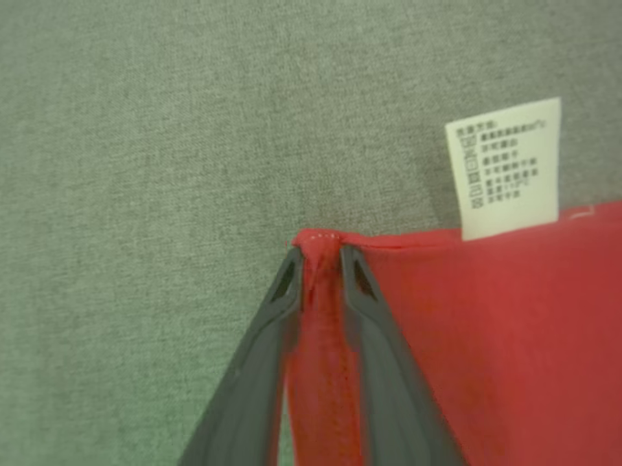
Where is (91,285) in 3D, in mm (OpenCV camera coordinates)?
(-74, 18, 107)

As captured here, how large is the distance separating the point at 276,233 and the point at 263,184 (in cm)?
1.8

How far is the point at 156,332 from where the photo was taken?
10.1 cm

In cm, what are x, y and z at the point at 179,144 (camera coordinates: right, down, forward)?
(-4.7, -3.2, 11.8)

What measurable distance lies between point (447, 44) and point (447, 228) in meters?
0.068

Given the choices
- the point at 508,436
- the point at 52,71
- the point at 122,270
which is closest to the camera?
the point at 508,436

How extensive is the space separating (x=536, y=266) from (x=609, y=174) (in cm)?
4.1

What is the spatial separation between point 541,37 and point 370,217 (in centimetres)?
9.0

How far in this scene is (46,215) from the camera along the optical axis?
0.381ft

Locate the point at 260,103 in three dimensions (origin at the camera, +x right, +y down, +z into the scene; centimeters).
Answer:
(-1.8, -4.7, 11.8)

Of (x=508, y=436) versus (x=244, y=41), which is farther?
(x=244, y=41)

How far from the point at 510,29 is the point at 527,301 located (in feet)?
0.319

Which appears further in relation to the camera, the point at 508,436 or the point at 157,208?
the point at 157,208

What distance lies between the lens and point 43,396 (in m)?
0.100

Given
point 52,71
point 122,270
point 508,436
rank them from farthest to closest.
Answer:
point 52,71
point 122,270
point 508,436

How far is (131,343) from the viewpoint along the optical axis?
3.95 inches

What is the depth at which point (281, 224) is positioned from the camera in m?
0.108

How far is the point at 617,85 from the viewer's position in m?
0.103

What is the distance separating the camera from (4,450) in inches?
3.92

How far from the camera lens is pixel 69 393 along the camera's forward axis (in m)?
0.099

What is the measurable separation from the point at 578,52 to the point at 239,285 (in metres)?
0.142

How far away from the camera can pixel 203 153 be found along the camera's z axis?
11.6 centimetres
